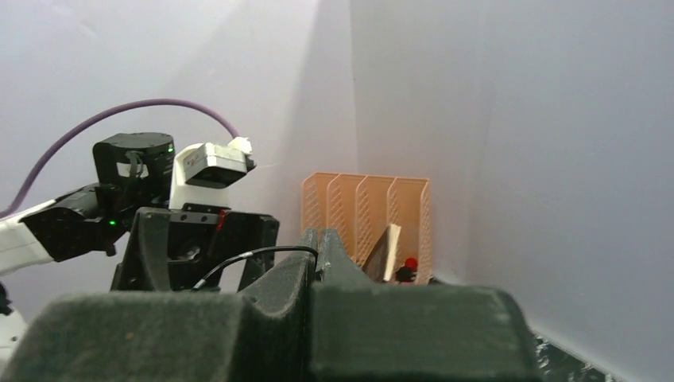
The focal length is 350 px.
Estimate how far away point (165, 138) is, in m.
0.341
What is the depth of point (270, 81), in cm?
84.4
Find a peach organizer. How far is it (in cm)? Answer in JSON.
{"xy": [354, 203], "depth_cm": 88.9}
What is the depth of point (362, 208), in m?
0.916
